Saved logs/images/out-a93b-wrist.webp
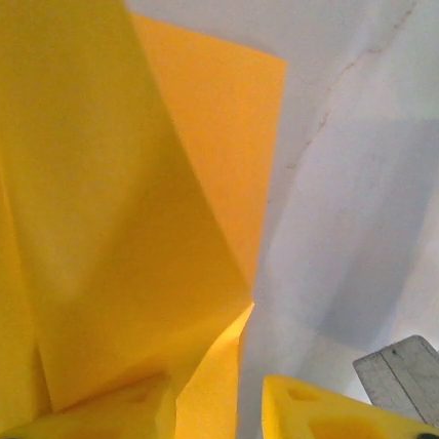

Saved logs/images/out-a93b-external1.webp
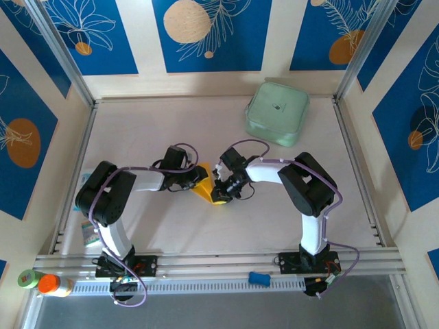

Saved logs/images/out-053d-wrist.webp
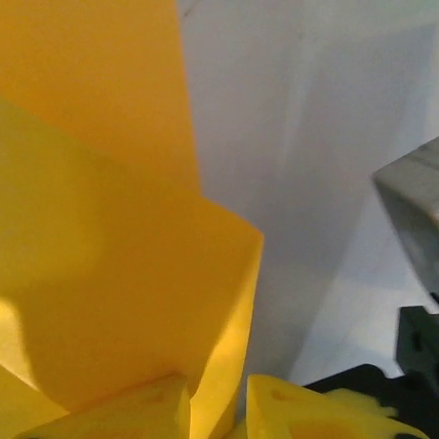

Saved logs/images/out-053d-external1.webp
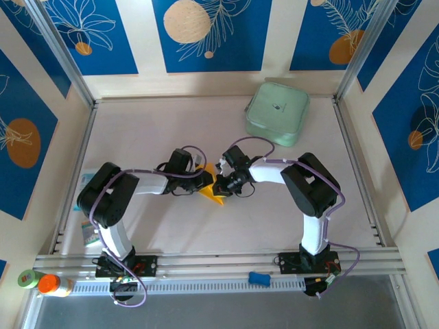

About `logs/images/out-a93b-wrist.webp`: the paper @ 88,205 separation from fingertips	5.4 centimetres
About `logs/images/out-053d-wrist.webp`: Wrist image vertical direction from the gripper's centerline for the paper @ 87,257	up
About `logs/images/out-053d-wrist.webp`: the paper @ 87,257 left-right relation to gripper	left
